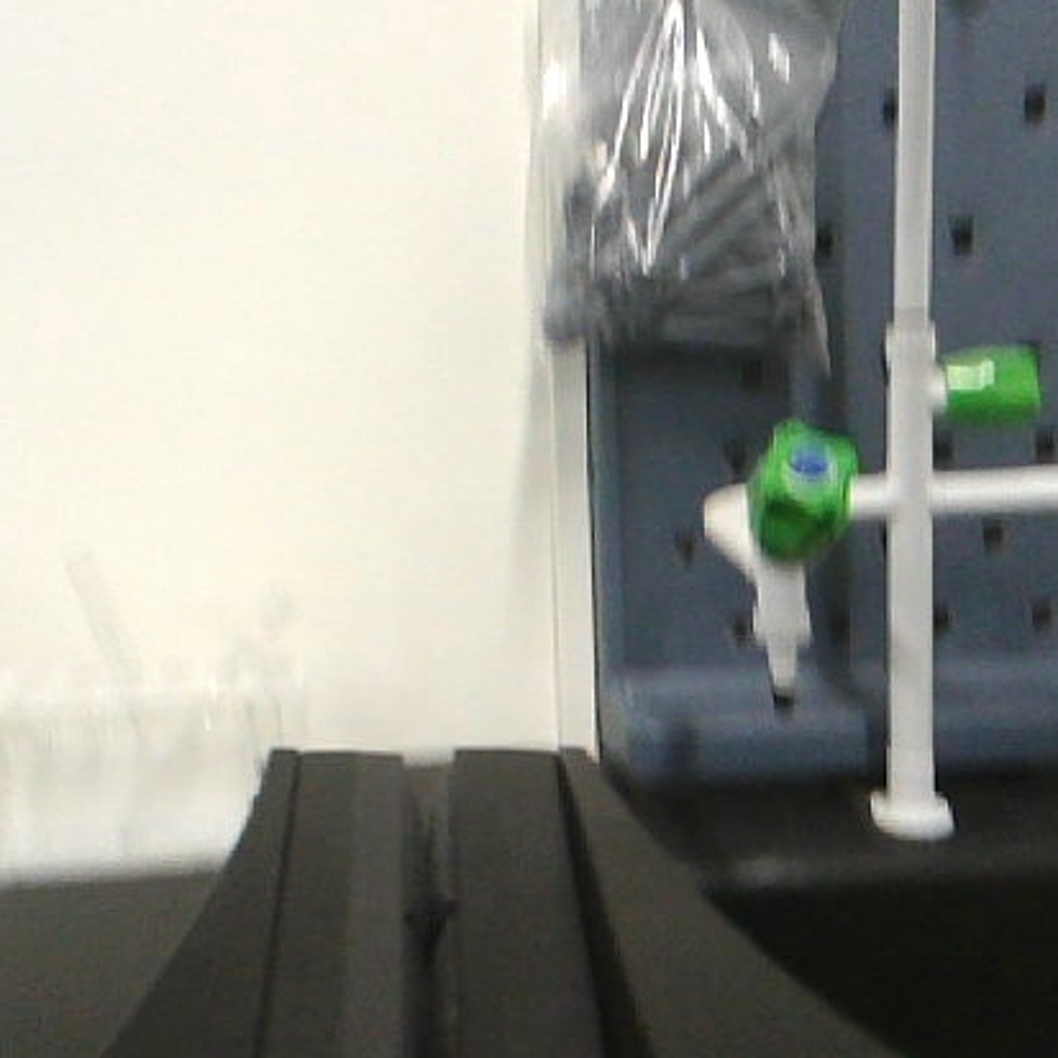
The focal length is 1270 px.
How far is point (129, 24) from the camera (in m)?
0.809
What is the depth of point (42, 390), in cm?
84.3
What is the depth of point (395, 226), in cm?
83.6
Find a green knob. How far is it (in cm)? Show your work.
Location: (800, 482)
Endpoints: (789, 559), (810, 430)
Size in the image = √((810 − 789)² + (559 − 430)²) = 131 px
Actual size ≈ 5.4 cm
Distance from the camera = focal length × actual size ÷ size in the image = 1270 × 5.4 ÷ 131 = 52.4 cm
